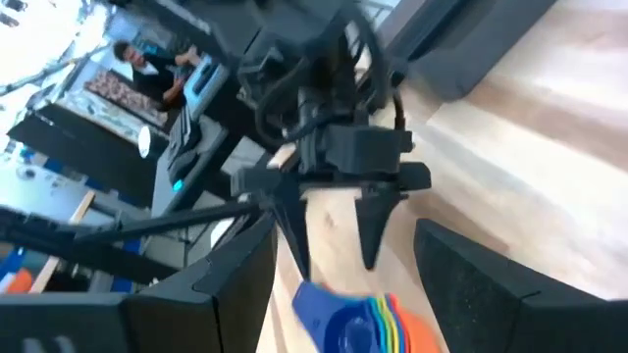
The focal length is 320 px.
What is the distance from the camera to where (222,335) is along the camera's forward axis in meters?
0.06

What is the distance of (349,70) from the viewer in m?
0.27

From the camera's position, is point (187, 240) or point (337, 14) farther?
point (187, 240)

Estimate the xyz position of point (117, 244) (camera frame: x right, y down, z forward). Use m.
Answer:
(-0.302, 0.096, 0.471)

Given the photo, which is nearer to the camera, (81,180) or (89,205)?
(89,205)

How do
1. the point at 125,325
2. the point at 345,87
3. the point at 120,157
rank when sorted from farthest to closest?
the point at 120,157, the point at 345,87, the point at 125,325

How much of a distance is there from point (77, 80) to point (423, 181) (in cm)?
503.6

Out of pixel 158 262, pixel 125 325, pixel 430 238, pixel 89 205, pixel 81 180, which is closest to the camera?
pixel 125 325

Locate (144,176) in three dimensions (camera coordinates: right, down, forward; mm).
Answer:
(-1828, -31, 3304)

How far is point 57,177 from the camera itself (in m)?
3.45

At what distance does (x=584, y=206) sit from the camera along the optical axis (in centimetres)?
23.3

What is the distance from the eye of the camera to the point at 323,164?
0.28 metres

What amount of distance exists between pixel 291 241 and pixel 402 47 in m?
0.34

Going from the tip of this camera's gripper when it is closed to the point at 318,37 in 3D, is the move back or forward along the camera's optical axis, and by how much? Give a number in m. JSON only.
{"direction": "forward", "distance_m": 0.124}

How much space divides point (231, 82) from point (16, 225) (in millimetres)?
502

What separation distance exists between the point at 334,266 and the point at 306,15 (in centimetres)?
27.5

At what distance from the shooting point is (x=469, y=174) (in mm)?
316

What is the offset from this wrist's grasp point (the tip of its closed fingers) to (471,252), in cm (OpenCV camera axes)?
(2.7, -0.1, -3.1)

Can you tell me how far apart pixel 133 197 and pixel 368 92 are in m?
3.27

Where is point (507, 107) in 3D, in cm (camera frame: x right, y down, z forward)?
(19.1, -7.4, 32.2)

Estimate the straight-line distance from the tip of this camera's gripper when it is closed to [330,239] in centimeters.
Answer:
31.6

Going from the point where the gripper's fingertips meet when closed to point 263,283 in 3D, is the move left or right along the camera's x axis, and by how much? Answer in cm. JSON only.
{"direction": "left", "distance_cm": 2.6}

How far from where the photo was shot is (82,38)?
394.9 centimetres

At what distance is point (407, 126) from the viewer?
0.42m

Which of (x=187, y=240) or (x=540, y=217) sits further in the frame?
(x=187, y=240)

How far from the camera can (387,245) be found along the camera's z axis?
348 millimetres

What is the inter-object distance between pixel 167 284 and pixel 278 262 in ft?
1.40
